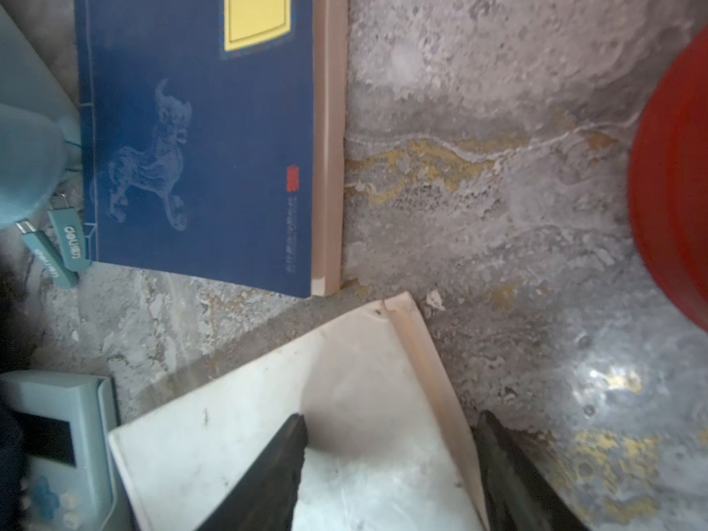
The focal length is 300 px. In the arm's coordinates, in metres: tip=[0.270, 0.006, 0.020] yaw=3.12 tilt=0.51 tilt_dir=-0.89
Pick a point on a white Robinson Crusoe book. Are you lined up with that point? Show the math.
White Robinson Crusoe book: at (270, 413)
Where the gripper would land: (386, 429)
Error right in the picture ≈ -0.040 m
Error up in the picture ≈ 0.000 m
Picture right, in the arm's axes = (cos(yaw), sin(yaw)) = (cos(3.12), sin(3.12)) = (-1.000, 0.022)
Picture up, in the arm's axes = (-sin(yaw), cos(yaw)) = (-0.022, -1.000)
Move = error right × picture right + error up × picture up = -0.040 × (-1.000, 0.022) + 0.000 × (-0.022, -1.000) = (0.040, -0.001) m
New position = tip + move = (0.270, 0.006) + (0.040, -0.001) = (0.310, 0.005) m
Length of the move = √(0.040² + (-0.001)²) = 0.040 m
Lined up (within 0.02 m)? 0.040 ≥ 0.02, so no
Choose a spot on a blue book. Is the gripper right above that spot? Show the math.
Blue book: at (205, 151)
Where the gripper would land: (386, 429)
Error right in the picture ≈ -0.070 m
Error up in the picture ≈ 0.087 m
Picture right, in the arm's axes = (cos(yaw), sin(yaw)) = (cos(3.12), sin(3.12)) = (-1.000, 0.022)
Picture up, in the arm's axes = (-sin(yaw), cos(yaw)) = (-0.022, -1.000)
Move = error right × picture right + error up × picture up = -0.070 × (-1.000, 0.022) + 0.087 × (-0.022, -1.000) = (0.068, -0.089) m
New position = tip + move = (0.270, 0.006) + (0.068, -0.089) = (0.338, -0.083) m
Length of the move = √(0.068² + (-0.089)²) = 0.112 m
Lined up (within 0.02 m)? 0.112 ≥ 0.02, so no
